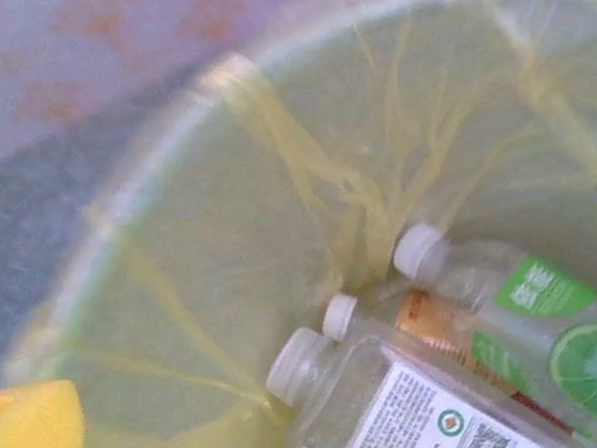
If the green-labelled bottle @ column 550, row 324 is nudged a bit to the right in the camera view, does the horizontal gap between it and the white-labelled bottle @ column 445, row 444 shrink?
no
The arm nudges the green-labelled bottle @ column 550, row 324 directly toward the orange-tinted bottle @ column 427, row 323. In which image direction does the green-labelled bottle @ column 550, row 324 move, right or left?
left
